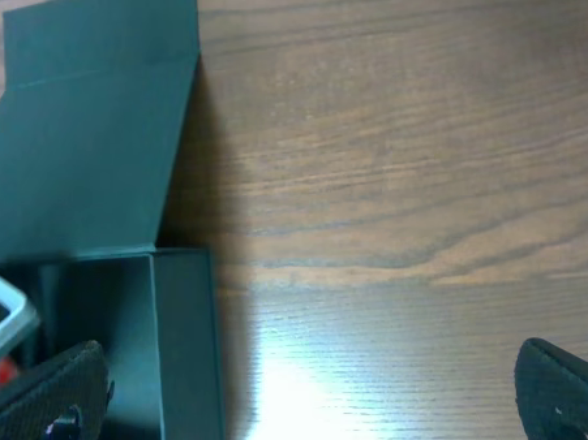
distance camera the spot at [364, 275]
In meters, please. The depth is 0.312 meters.
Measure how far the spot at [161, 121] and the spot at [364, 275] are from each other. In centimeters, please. Straight line: 18.9 centimeters.
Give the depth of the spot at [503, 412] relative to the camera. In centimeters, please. 28.4 centimeters, roughly.
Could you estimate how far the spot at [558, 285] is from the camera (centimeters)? Depth: 27.8 centimeters.
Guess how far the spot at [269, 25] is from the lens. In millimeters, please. It's 339 millimeters away.
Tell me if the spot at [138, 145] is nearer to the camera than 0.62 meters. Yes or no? Yes.
